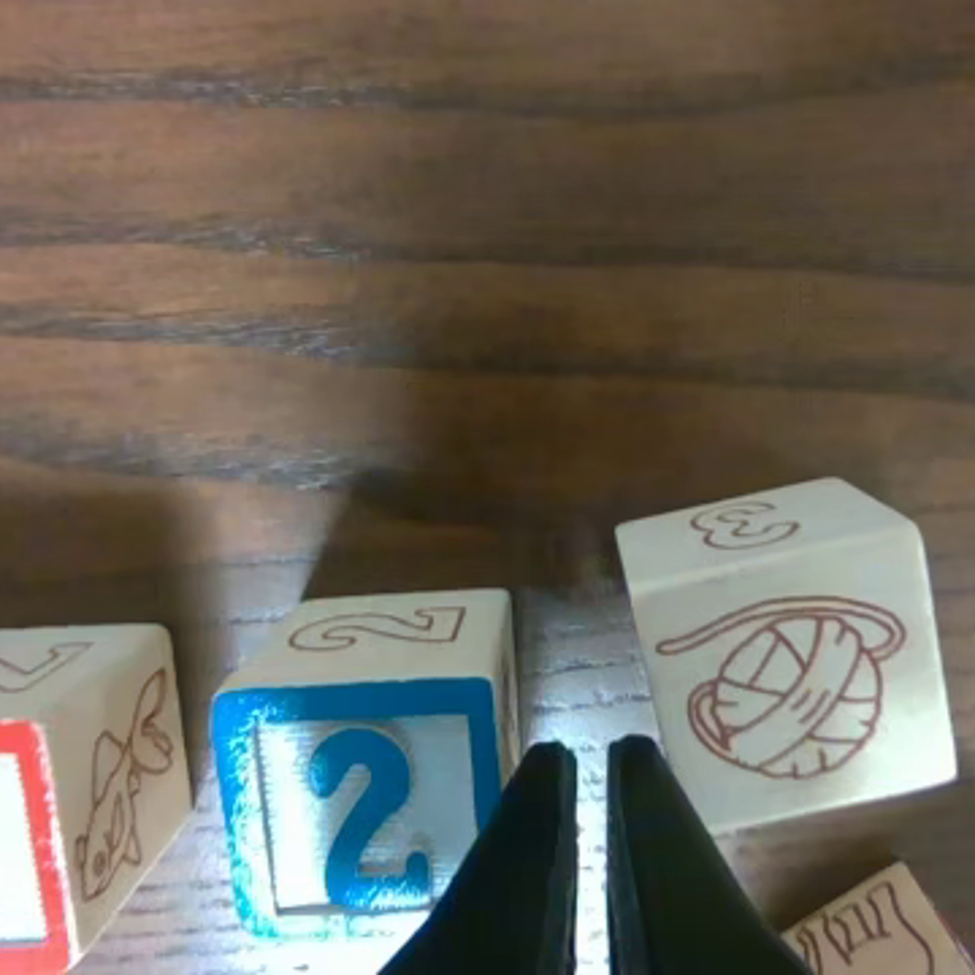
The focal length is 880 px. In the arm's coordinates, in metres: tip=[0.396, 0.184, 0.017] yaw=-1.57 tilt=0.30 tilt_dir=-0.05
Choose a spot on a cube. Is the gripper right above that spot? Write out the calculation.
Cube: at (778, 578)
Where the gripper would land: (576, 708)
Error right in the picture ≈ 0.020 m
Error up in the picture ≈ 0.026 m
Picture right, in the arm's axes = (cos(yaw), sin(yaw)) = (cos(-1.57), sin(-1.57)) = (0.001, -1.000)
Picture up, in the arm's axes = (-sin(yaw), cos(yaw)) = (1.000, 0.001)
Move = error right × picture right + error up × picture up = 0.020 × (0.001, -1.000) + 0.026 × (1.000, 0.001) = (0.026, -0.020) m
Target = tip + move = (0.396, 0.184) + (0.026, -0.020) = (0.422, 0.164) m
Length of the move = √(0.026² + (-0.020)²) = 0.033 m
Lined up (within 0.02 m)? 0.033 ≥ 0.02, so no
